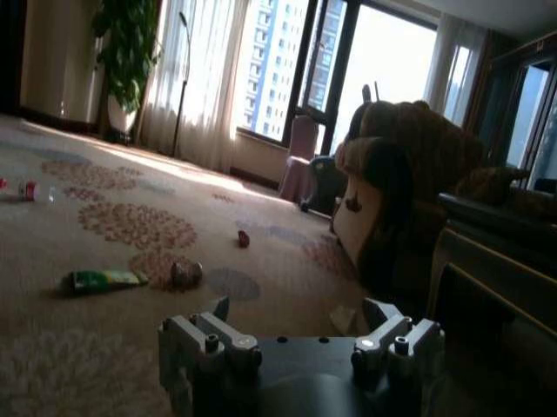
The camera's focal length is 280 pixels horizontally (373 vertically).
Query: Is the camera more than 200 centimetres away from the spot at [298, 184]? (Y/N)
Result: Y
